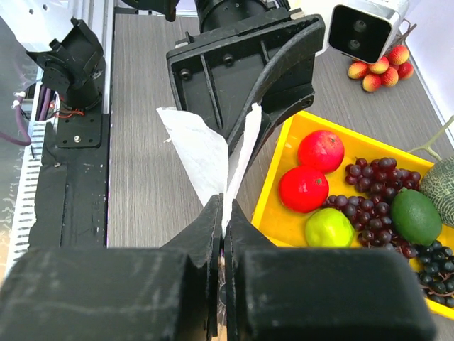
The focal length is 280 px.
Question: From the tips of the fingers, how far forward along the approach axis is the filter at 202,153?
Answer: ~32 mm.

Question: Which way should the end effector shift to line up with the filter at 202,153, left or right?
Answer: Left.

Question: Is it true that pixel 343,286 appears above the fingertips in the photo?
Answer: No.

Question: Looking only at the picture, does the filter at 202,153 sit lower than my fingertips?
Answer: No.

